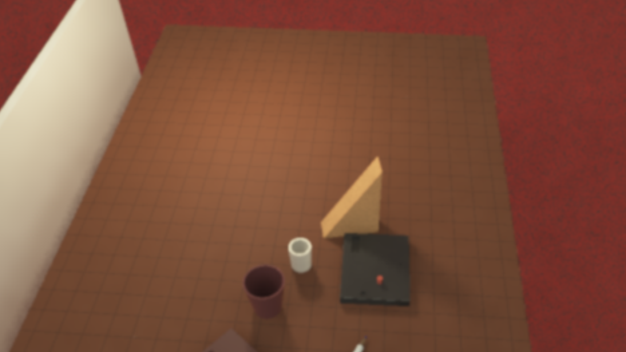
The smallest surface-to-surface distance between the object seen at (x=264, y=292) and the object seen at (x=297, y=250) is 5.6 cm.
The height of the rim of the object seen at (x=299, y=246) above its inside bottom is 4.4 cm.
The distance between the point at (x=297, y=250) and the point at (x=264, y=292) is 10.3 cm.
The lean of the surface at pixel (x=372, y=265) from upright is 90 deg.
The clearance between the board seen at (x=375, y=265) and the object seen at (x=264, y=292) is 9.9 cm.
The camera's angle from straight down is 45 deg.
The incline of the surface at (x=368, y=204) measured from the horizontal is 90 deg.
